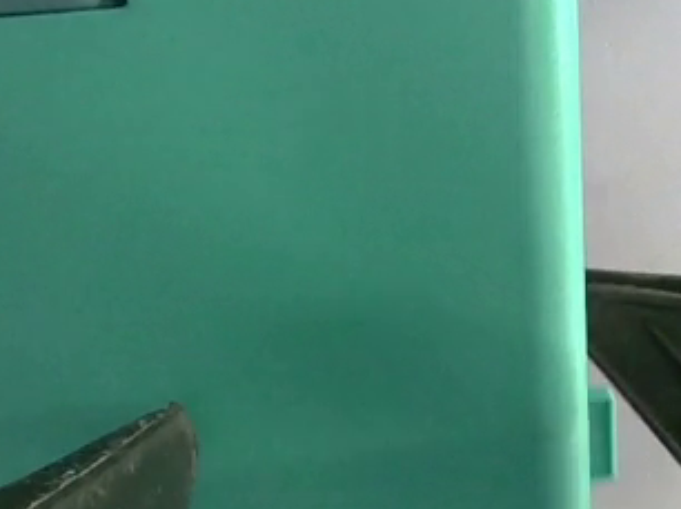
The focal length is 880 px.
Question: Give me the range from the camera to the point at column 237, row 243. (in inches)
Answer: Roughly 5.4 in.

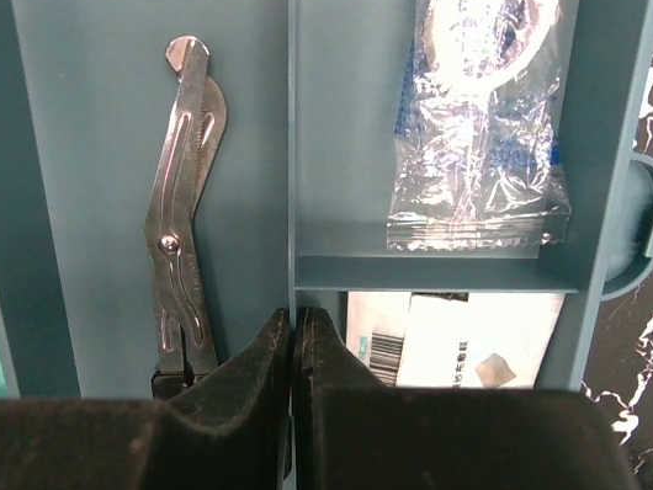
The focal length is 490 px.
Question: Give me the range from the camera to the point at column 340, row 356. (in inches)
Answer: Roughly 3.9 in.

